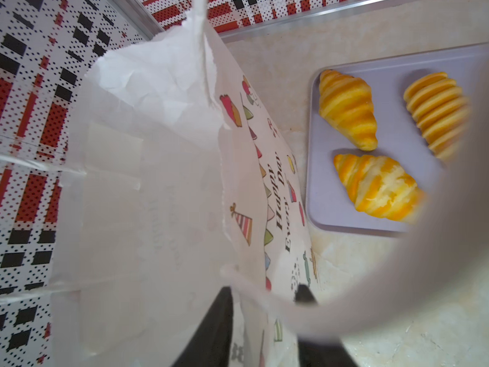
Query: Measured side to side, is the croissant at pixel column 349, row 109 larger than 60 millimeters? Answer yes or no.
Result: Yes.
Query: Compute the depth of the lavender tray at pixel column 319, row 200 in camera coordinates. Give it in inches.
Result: ~13.4 inches.
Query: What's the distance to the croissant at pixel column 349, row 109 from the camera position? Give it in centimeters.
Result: ~31.9 centimeters.
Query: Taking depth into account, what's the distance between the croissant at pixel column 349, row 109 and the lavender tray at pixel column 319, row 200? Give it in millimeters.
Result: ~139 millimeters.
